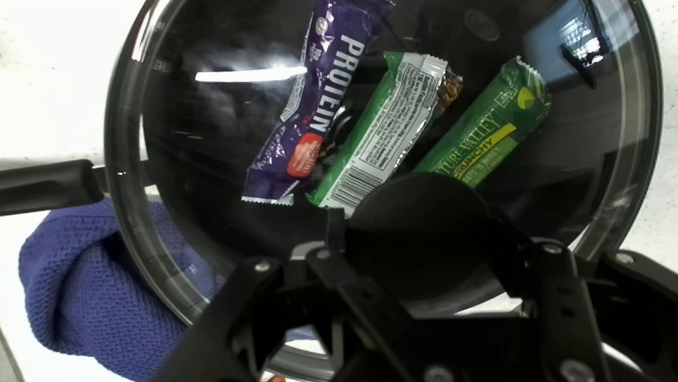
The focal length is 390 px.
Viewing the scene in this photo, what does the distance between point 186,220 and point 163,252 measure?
0.041 m

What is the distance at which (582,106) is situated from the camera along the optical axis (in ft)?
0.831

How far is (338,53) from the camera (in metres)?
0.221

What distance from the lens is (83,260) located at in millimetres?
279

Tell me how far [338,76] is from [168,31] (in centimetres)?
9.2

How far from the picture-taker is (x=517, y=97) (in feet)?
0.796

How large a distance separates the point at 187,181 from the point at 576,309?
22.8 centimetres

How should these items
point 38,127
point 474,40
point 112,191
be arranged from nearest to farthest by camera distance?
point 112,191
point 474,40
point 38,127

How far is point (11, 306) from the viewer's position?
355 mm

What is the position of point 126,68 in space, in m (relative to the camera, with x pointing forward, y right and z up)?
(0.177, -0.099, 0.054)

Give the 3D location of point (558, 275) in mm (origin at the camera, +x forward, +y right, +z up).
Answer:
(99, 55, -23)

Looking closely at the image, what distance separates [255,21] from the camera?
0.761ft

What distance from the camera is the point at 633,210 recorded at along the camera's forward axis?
0.218m

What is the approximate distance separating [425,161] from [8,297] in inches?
15.25

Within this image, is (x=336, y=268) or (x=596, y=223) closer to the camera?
(x=336, y=268)

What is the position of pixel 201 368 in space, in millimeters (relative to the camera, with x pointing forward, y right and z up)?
(78, -29, -37)

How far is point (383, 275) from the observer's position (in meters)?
0.151

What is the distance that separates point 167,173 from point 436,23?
19.0 cm

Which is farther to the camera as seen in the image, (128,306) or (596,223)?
(128,306)

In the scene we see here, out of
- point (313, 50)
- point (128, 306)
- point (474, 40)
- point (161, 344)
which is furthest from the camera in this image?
point (161, 344)

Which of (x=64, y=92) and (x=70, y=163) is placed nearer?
(x=70, y=163)

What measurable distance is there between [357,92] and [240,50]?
0.258 feet

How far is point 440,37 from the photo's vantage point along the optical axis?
0.244 meters
